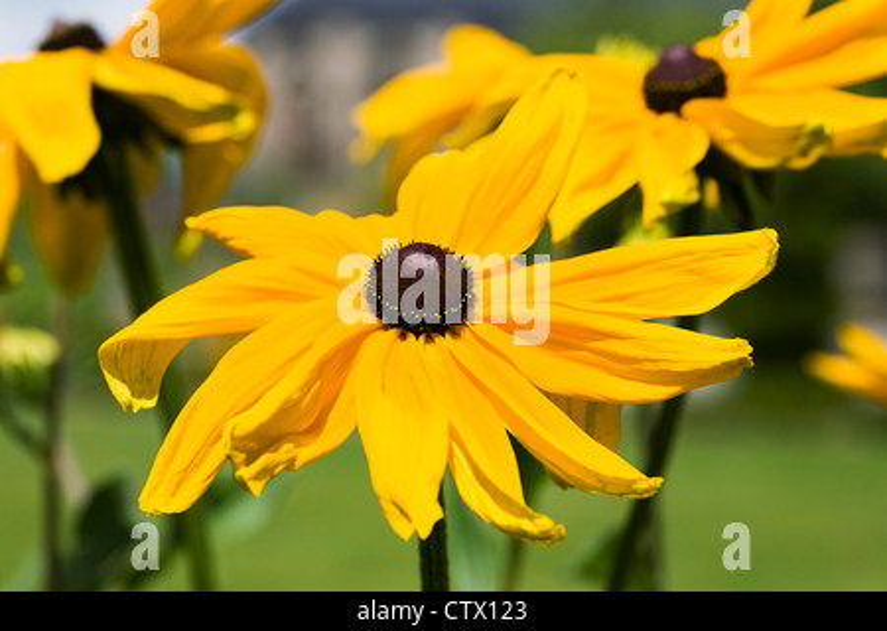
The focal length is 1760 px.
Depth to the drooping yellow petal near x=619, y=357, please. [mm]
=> 289 mm
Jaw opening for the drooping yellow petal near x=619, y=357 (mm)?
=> 14 mm
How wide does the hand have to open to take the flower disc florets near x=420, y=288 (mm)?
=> 18 mm
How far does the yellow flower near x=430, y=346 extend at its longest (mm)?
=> 110 mm
